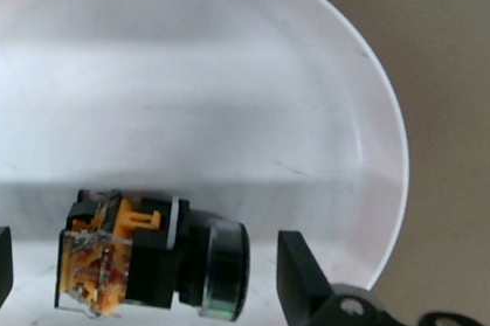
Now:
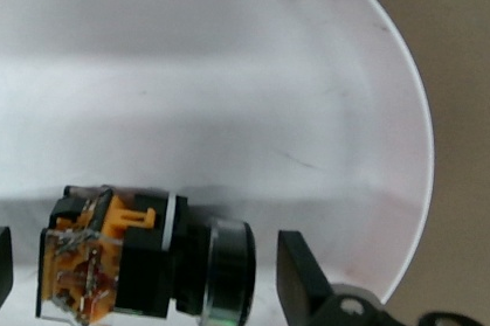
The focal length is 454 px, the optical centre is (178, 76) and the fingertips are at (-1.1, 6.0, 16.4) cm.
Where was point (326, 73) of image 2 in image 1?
[314, 90]
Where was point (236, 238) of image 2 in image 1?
[233, 238]
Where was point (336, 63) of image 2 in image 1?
[322, 82]
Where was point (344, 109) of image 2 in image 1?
[330, 123]
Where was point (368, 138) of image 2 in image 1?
[352, 147]
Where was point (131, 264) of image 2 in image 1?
[139, 261]
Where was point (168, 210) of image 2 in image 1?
[172, 213]
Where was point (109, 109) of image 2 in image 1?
[116, 115]
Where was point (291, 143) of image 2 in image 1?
[282, 152]
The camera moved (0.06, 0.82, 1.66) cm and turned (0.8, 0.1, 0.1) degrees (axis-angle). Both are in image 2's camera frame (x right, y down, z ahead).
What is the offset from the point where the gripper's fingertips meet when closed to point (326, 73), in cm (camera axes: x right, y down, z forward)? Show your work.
Same point in image 1: (314, 90)
Lens distortion: small
With the camera's turn undone = (314, 90) rotated by (-0.8, -0.1, -0.1) degrees = (313, 96)
Shift in y = 96 - 73 = 23 px
Pixels from centre = 96 - 76 = 20 px
Depth = (focal length × move down - pixels from centre × move ahead) / shift = (454 × 0.82 - 20 × 1.66) / 23 = (372.28 - 33.2) / 23 = 339.08 / 23 = 14.7 cm
Right of the camera = (x - centre x) × depth / focal length = (326 - 178) × 14.7 / 454 = 4.8 cm
Down from the camera = (y - centre y) × depth / focal length = (73 - 76) × 14.7 / 454 = -0.1 cm
From the fingertips = (right, down, depth) - fingertips = (4.8, -0.1, 14.7) - (-1.1, 6.0, 16.4) = (5.9, -6.1, -1.7) cm
Between the fingers? no
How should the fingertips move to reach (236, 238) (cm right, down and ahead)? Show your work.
Same point in image 1: (233, 238)
Lens distortion: small
With the camera's turn undone = (233, 238) rotated by (-0.8, -0.1, -0.1) degrees = (233, 245)
Shift in y = 245 - 238 = 7 px, too small to triangulate
Estimated depth ≈ 14.5 cm
Right of the camera = (x - centre x) × depth / focal length = (236 - 178) × 14.5 / 454 = 1.9 cm
Down from the camera = (y - centre y) × depth / focal length = (238 - 76) × 14.5 / 454 = 5.2 cm
From the fingertips = (right, down, depth) - fingertips = (1.9, 5.2, 14.5) - (-1.1, 6.0, 16.4) = (3.0, -0.8, -1.9) cm
Between the fingers? maybe
